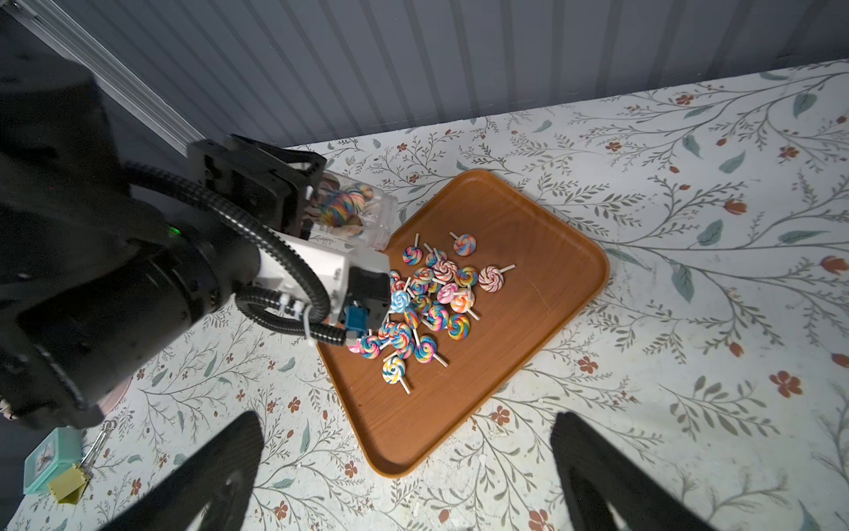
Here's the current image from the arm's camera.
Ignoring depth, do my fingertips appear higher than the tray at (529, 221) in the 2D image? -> No.
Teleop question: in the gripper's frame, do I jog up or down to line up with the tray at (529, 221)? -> The gripper should go down.
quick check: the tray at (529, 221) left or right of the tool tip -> The tray at (529, 221)? right.
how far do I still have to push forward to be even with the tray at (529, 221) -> I'd say 270 mm.
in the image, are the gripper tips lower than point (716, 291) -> Yes.
